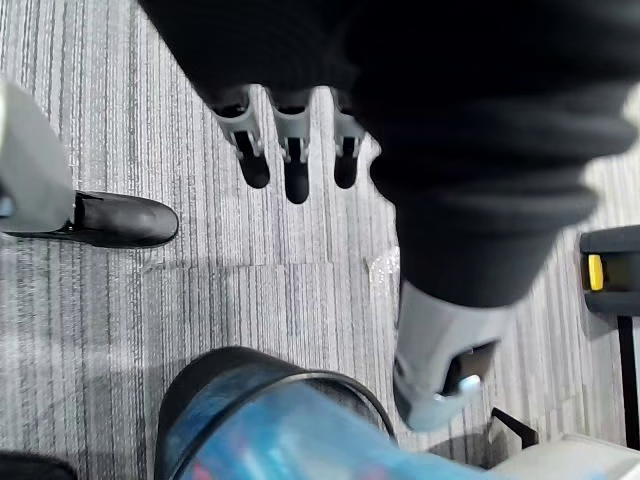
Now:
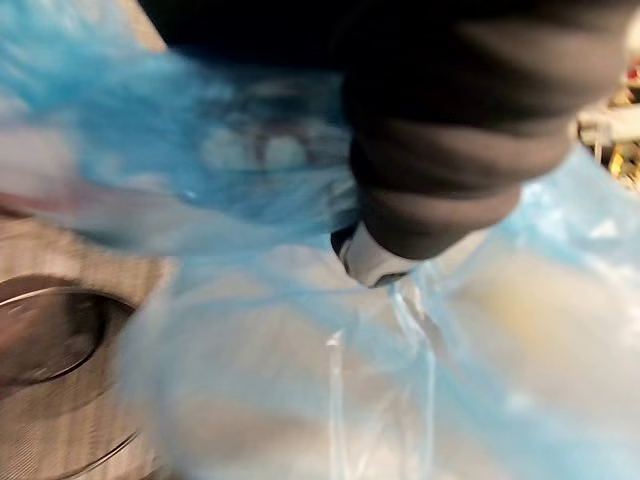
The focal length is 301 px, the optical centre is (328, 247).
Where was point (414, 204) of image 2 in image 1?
moved
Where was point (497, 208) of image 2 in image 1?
moved
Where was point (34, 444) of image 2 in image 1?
out of view
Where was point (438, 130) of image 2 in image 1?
moved
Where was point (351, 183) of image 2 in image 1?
out of view
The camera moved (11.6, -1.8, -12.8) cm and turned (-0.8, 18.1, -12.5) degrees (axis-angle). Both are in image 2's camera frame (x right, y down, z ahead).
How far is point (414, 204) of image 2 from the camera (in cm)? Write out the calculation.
Match in image 1: it moved, so can't triangulate
Depth by eye ~ 6.9 cm
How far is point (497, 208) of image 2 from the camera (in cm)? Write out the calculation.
Match in image 1: it moved, so can't triangulate
Depth by eye ~ 6.9 cm
